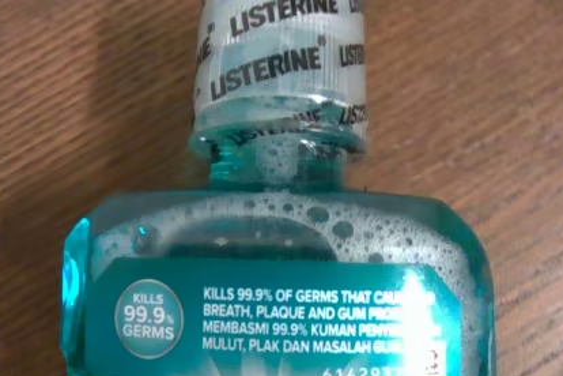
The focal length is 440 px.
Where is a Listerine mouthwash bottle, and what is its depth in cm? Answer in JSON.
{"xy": [276, 331], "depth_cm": 6.2}
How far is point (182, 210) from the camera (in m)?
0.07
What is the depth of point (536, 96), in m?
0.10
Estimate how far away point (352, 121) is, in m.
0.08
